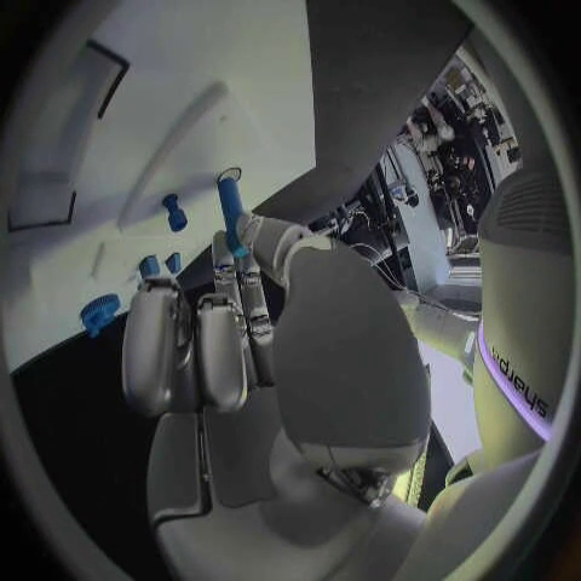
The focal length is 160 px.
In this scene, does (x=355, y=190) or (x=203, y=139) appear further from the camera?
(x=355, y=190)

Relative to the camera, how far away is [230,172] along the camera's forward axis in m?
0.12

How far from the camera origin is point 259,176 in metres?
0.15

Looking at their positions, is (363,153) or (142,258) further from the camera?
(363,153)

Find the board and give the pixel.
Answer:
(182, 96)

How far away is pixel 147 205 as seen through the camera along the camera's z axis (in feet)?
0.27

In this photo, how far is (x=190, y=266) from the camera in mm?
273

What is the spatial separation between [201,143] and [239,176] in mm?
54

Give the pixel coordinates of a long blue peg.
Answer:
[230,212]

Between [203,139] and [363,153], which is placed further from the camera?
[363,153]

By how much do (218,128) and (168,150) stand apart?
31 mm

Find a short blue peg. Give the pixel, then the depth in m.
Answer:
(176, 214), 0.094 m

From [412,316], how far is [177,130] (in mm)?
567

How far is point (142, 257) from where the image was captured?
0.416ft

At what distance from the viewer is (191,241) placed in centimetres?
18.3

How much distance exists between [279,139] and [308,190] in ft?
0.57

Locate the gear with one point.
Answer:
(101, 315)

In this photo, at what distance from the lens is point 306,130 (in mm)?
120

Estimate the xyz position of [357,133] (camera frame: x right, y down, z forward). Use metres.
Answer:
(0.091, -0.161, 0.159)

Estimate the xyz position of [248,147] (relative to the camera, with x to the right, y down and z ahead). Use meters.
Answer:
(-0.029, -0.089, 0.105)

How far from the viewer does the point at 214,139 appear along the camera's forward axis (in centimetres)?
7.9
